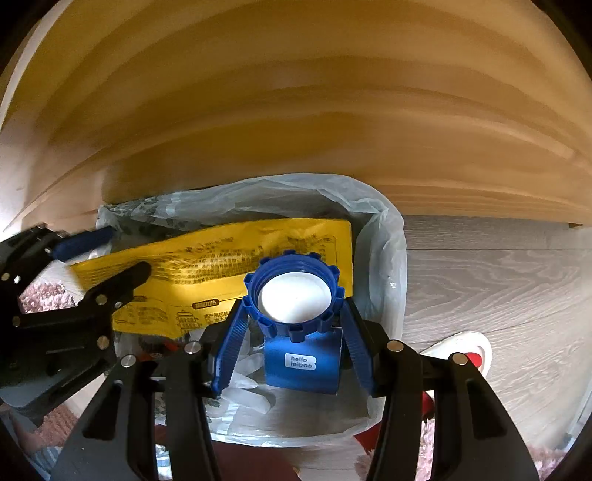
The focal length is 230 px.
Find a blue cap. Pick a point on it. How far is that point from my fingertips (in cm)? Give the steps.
Where the fingertips would meet: at (296, 308), depth: about 12.9 cm
Blue cap: at (270, 268), depth: about 12.3 cm
Ahead = object depth - fingertip depth = 12.3 - 12.9 = -0.6 cm
Right of the fingertips: about -1.4 cm
Down from the fingertips: about -2.4 cm
Distance = sqrt(ahead^2 + right^2 + down^2) = sqrt((-0.6)^2 + (-1.4)^2 + (-2.4)^2) = 2.8 cm
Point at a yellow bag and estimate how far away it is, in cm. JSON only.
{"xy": [192, 289], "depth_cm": 16.6}
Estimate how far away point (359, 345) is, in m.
0.082
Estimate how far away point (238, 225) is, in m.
0.166
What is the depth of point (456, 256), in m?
0.268
